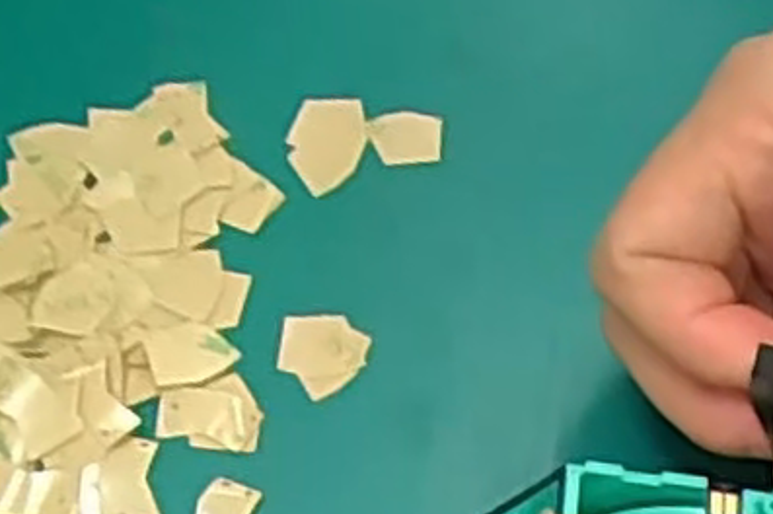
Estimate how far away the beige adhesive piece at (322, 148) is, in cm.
31.2
